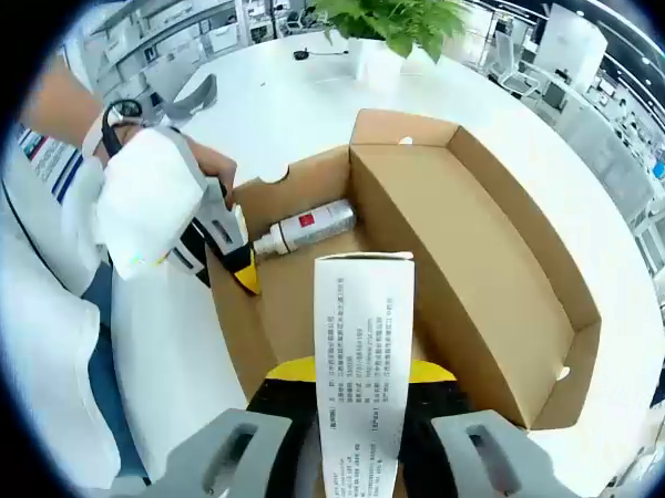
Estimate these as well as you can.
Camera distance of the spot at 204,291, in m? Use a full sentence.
The camera sees the spot at 204,291 at a depth of 0.245 m.
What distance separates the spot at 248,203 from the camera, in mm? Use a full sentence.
The estimated depth of the spot at 248,203 from the camera is 209 mm.
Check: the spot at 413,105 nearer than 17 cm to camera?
no
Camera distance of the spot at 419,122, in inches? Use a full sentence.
In this image, the depth of the spot at 419,122 is roughly 8.1 in.
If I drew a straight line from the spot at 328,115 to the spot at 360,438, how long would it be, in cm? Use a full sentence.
From the spot at 328,115 to the spot at 360,438 it is 46.8 cm.
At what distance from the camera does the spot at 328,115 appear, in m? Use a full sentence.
Seen from the camera, the spot at 328,115 lies at a depth of 0.399 m.
